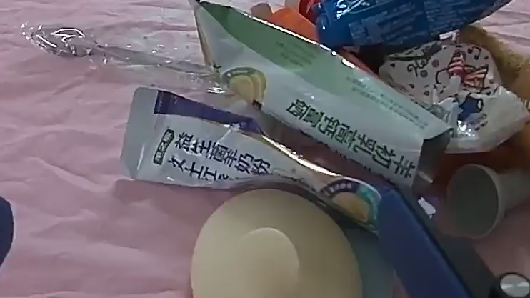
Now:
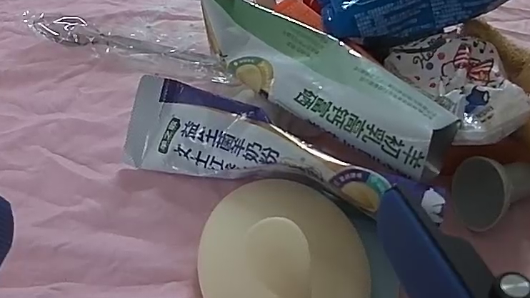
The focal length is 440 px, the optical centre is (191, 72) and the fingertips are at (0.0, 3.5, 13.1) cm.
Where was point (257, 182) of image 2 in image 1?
[250, 193]
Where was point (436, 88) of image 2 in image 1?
[430, 97]
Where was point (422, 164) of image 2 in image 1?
[413, 174]
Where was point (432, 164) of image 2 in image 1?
[425, 173]
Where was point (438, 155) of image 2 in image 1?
[431, 164]
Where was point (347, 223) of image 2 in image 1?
[339, 232]
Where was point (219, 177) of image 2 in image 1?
[213, 187]
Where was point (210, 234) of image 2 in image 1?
[203, 245]
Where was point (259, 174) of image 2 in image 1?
[252, 184]
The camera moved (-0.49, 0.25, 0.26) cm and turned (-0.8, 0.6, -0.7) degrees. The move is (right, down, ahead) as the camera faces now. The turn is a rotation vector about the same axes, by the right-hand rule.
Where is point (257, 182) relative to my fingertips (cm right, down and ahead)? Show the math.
In image 1: (250, 193)
Lens distortion: small
Corrected for the turn = (250, 193) rotated by (0.8, -0.6, 0.7) degrees = (244, 187)
Disparity in x = 244 - 257 = -13 px
Pixels from centre = 244 - 191 = 53 px
Depth = (focal length * move right - pixels from centre * move ahead) / disparity = (440 * (-0.49) - 53 * 0.26) / (-13) = (-215.6 - 13.78) / (-13) = -229.38 / (-13) = 17.6 cm
Right of the camera: about 2.7 cm
Down from the camera: about 4.6 cm
From the fingertips = (right, down, depth) - fingertips = (2.7, 4.6, 17.6) - (0.0, 3.5, 13.1) = (2.7, 1.1, 4.5) cm
Between the fingers? no
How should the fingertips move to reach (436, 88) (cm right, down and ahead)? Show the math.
In image 1: (430, 97)
Lens distortion: too large to triangulate
Depth by eye: about 17.9 cm
Right of the camera: about 11.2 cm
Down from the camera: about 0.7 cm
From the fingertips = (right, down, depth) - fingertips = (11.2, 0.7, 17.9) - (0.0, 3.5, 13.1) = (11.2, -2.8, 4.8) cm
Between the fingers? no
